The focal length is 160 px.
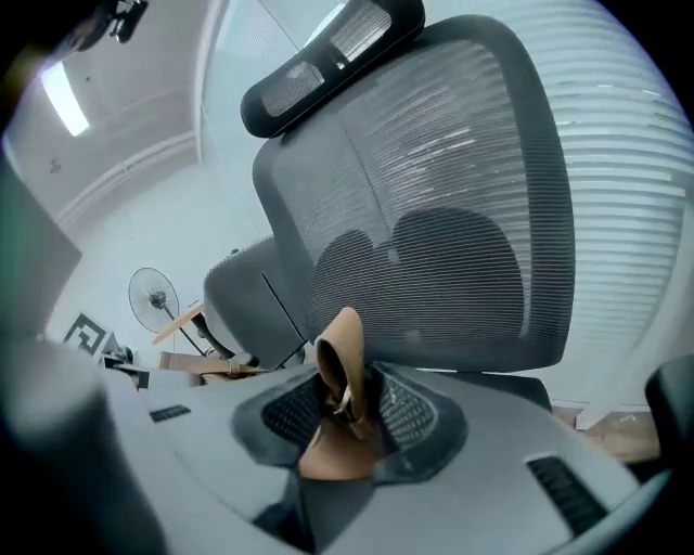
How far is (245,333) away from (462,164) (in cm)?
60.7

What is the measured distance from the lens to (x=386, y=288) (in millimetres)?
222

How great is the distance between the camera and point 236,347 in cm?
43.5

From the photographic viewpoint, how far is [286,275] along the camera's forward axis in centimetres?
33.5

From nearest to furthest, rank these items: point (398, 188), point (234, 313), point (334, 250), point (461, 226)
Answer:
point (461, 226), point (398, 188), point (334, 250), point (234, 313)

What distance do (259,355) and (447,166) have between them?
65.9 cm

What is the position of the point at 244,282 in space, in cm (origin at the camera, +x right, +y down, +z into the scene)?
(-29.1, 1.3, 41.3)

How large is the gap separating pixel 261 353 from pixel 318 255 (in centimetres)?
44.1

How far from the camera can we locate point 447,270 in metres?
0.175

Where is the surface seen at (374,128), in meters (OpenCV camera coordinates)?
(0.035, -0.201, 0.174)

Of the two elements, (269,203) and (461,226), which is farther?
(269,203)

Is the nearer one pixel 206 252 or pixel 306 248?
pixel 306 248

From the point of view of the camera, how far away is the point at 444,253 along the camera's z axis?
173 millimetres

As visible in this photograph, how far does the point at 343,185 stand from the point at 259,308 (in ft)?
1.389

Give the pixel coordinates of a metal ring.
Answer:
[342, 394]

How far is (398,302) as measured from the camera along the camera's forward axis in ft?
0.714

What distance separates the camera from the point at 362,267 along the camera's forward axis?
0.771 ft

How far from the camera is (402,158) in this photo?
168mm
